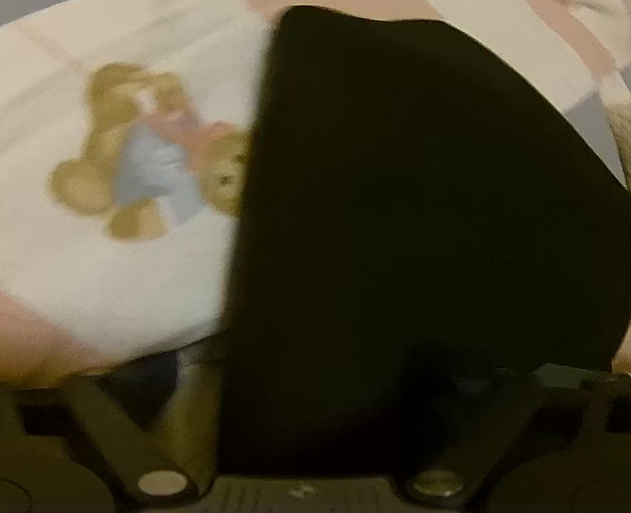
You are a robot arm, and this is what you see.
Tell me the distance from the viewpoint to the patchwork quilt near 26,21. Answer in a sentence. The distance from the camera to the patchwork quilt near 26,21 is 11.2 cm.
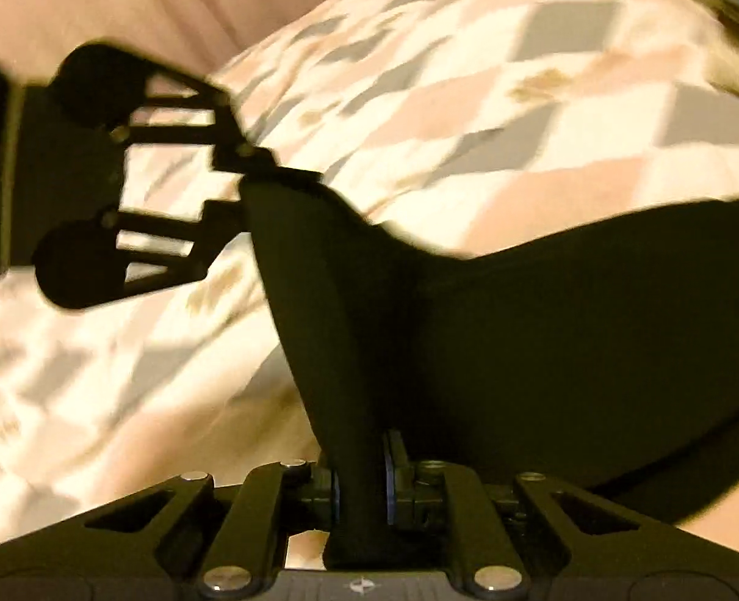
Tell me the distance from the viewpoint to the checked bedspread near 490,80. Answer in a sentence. The distance from the camera to the checked bedspread near 490,80 is 53.8 cm.
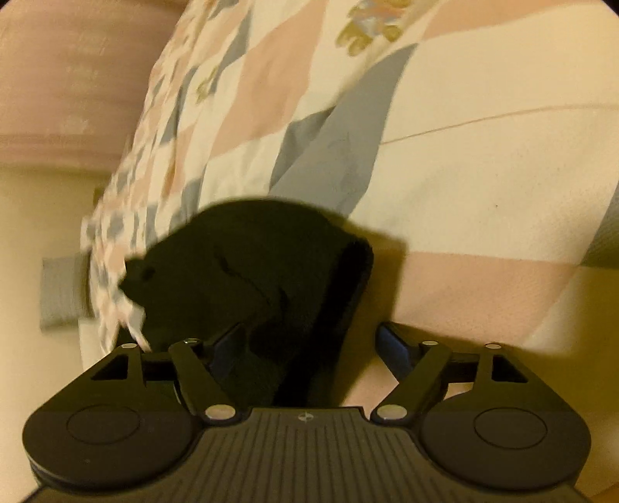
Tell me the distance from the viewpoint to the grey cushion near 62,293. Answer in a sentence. The distance from the camera to the grey cushion near 62,293 is 115.6 cm.
